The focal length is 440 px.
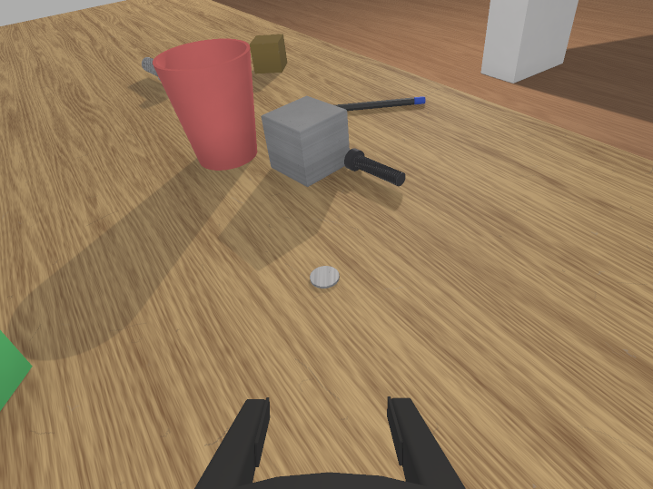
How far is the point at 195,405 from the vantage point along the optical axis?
22.9cm

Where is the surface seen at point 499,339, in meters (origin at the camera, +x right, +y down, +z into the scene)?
(0.095, 0.052, 0.243)

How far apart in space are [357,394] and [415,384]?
30 mm

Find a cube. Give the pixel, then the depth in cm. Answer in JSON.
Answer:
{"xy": [307, 139], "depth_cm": 35.2}

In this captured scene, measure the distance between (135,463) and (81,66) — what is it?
0.698 m

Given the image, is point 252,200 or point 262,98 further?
point 262,98

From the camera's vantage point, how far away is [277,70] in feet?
1.968

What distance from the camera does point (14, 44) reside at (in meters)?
0.862

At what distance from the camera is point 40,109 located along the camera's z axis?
22.73 inches

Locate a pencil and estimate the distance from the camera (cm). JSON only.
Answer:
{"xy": [383, 103], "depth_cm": 48.0}

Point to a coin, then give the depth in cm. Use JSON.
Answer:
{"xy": [324, 277], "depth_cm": 29.0}

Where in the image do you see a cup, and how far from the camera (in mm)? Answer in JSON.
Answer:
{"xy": [212, 99], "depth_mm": 361}

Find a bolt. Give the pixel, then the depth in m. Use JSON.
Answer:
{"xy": [372, 168], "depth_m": 0.368}

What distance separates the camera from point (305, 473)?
19.8 cm

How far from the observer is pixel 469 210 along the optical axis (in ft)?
1.093

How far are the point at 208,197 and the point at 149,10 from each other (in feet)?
2.715

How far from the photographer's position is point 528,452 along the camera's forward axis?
19.7 cm

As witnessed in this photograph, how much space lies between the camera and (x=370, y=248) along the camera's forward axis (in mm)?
311

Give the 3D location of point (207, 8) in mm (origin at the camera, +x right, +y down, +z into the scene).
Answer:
(-254, -503, 947)

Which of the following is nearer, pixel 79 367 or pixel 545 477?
pixel 545 477

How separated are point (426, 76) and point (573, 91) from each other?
697mm
